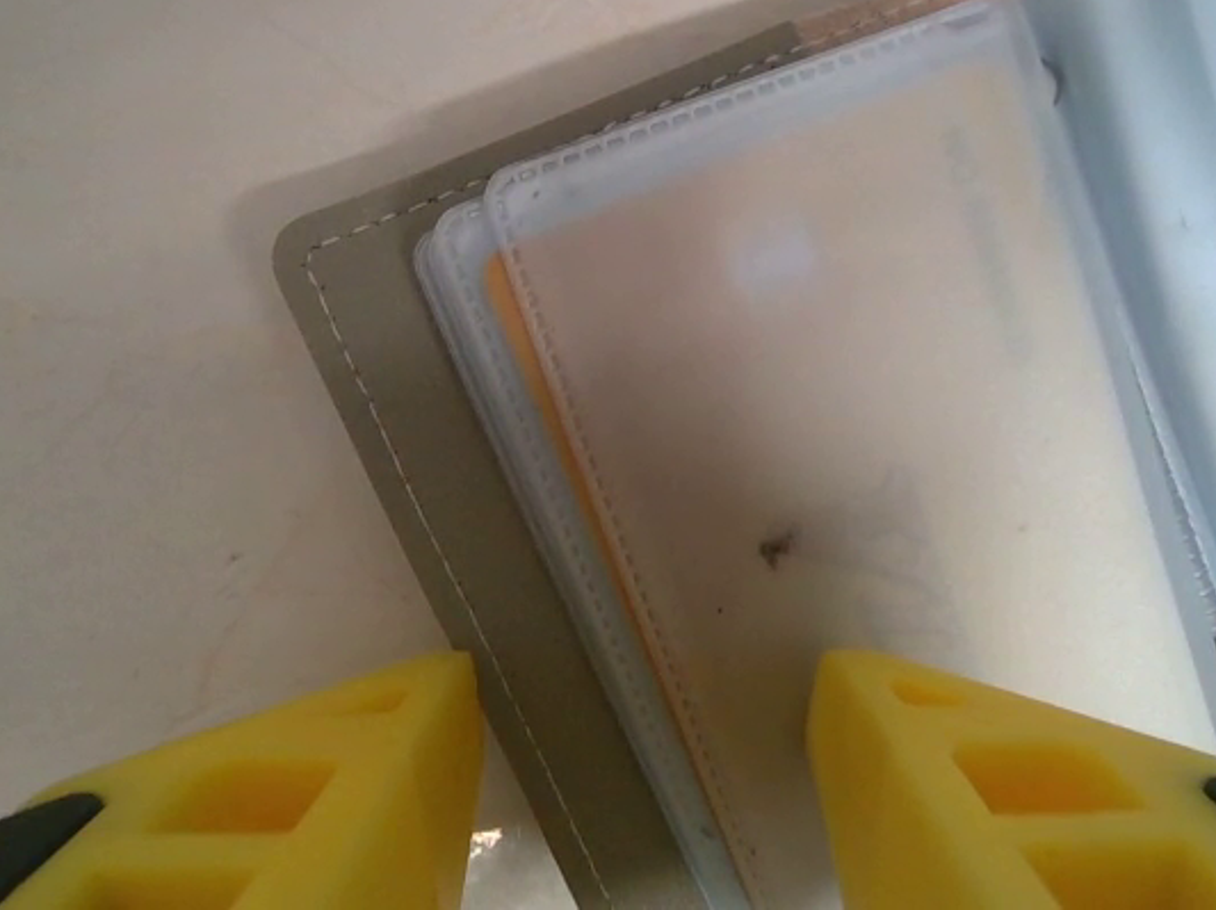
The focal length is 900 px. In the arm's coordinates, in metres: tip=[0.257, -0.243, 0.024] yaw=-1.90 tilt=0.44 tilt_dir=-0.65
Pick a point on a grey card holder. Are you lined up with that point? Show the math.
Grey card holder: at (395, 434)
Going straight down, the gripper lands at: (643, 674)
Error right in the picture ≈ -0.026 m
Error up in the picture ≈ 0.027 m
Picture right, in the arm's axes = (cos(yaw), sin(yaw)) = (cos(-1.90), sin(-1.90)) = (-0.323, -0.946)
Picture up, in the arm's axes = (-sin(yaw), cos(yaw)) = (0.946, -0.323)
Move = error right · picture right + error up · picture up = -0.026 · (-0.323, -0.946) + 0.027 · (0.946, -0.323) = (0.034, 0.016) m
New position = tip + move = (0.257, -0.243) + (0.034, 0.016) = (0.291, -0.227) m
Distance to move = √(0.034² + 0.016²) = 0.038 m
Lined up (within 0.02 m)? 0.038 ≥ 0.02, so no
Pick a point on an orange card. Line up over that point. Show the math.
Orange card: at (553, 413)
Going straight down, the gripper lands at: (643, 674)
Error right in the picture ≈ -0.009 m
Error up in the picture ≈ 0.030 m
Picture right, in the arm's axes = (cos(yaw), sin(yaw)) = (cos(-1.90), sin(-1.90)) = (-0.323, -0.946)
Picture up, in the arm's axes = (-sin(yaw), cos(yaw)) = (0.946, -0.323)
Move = error right · picture right + error up · picture up = -0.009 · (-0.323, -0.946) + 0.030 · (0.946, -0.323) = (0.031, -0.001) m
New position = tip + move = (0.257, -0.243) + (0.031, -0.001) = (0.288, -0.244) m
Distance to move = √(0.031² + (-0.001)²) = 0.031 m
Already lined up (within 0.02 m)? 0.031 ≥ 0.02, so no
